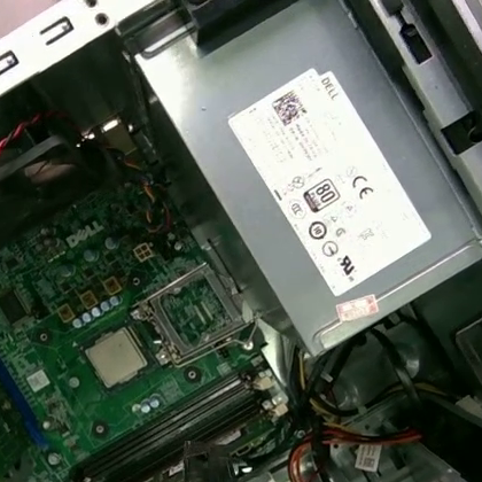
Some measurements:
need width of the cpu
=> 33 millimeters
From this vantage point, how far off is the cpu?
=> 310 millimeters
